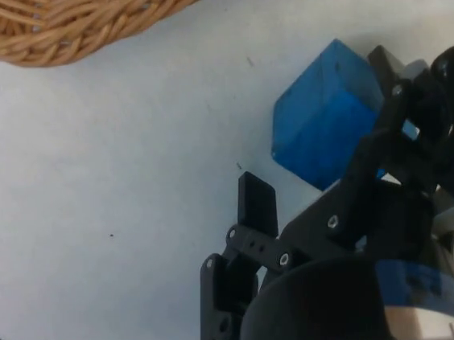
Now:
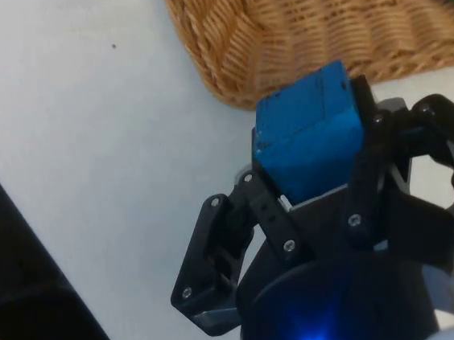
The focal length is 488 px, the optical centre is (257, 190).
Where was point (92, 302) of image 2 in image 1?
[8, 338]
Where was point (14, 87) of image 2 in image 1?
out of view
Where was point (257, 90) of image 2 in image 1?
[48, 28]
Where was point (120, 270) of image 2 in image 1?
[23, 300]
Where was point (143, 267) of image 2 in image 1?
[49, 293]
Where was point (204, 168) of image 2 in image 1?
[70, 159]
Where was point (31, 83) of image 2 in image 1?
out of view
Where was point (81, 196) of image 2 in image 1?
out of view
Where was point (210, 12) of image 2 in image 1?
out of view
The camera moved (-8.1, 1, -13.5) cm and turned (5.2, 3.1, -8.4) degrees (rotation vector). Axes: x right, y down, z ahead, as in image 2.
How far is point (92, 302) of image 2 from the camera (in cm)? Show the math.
Same point in image 1: (8, 338)
Lens distortion: small
With the camera's turn undone = (8, 338) rotated by (-5.2, -3.1, 8.4) degrees = (-58, 350)
Parallax in x = -58 - 92 = -150 px
Pixels from centre = -58 - 257 = -315 px
Depth = (focal length * move right - pixels from centre * move ahead) / parallax = (488 * (-8.1) - (-315) * (-13.5)) / (-150) = (-3952.8 - 4252.5) / (-150) = -8205.3 / (-150) = 54.7 cm
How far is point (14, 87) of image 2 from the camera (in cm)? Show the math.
Same point in image 1: out of view, so can't triangulate
Depth: about 40.1 cm
